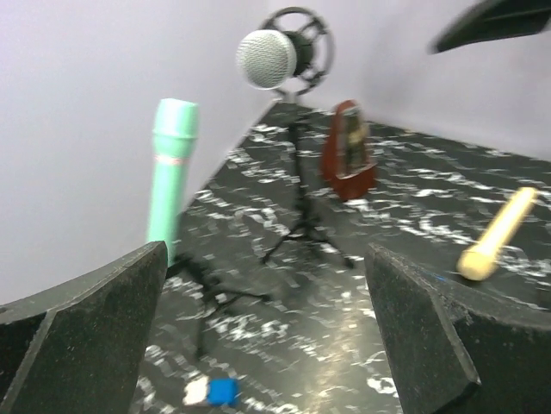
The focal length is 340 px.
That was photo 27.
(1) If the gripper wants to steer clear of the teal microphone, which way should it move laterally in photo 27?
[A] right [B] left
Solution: A
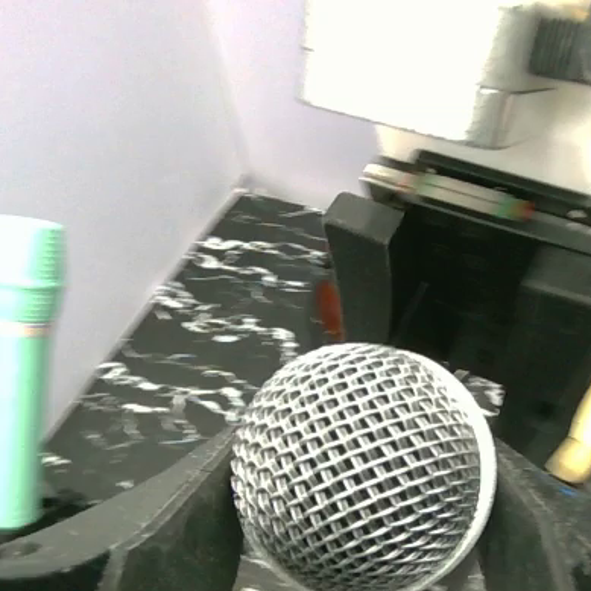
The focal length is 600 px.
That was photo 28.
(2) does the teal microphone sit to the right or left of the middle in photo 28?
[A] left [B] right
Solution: A
